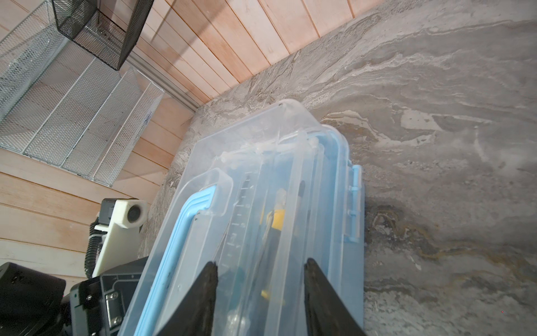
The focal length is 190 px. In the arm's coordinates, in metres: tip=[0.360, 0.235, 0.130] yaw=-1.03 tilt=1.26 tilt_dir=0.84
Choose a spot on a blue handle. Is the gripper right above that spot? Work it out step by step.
Blue handle: at (198, 202)
Spot straight below the gripper: (347, 293)
Gap right in the image ≈ -0.070 m
Gap up in the image ≈ 0.063 m
Image right, in the arm's axes = (cos(yaw), sin(yaw)) = (cos(-1.03), sin(-1.03)) = (0.515, -0.857)
Image up, in the arm's axes = (-sin(yaw), cos(yaw)) = (0.857, 0.515)
Move = gap right * image right + gap up * image up = -0.070 * (0.515, -0.857) + 0.063 * (0.857, 0.515) = (0.018, 0.092) m
Goal = tip + move = (0.360, 0.235) + (0.018, 0.092) = (0.378, 0.327) m
Length of the move = sqrt(0.018^2 + 0.092^2) = 0.094 m
Lined up (within 0.02 m)? 0.094 >= 0.02, so no
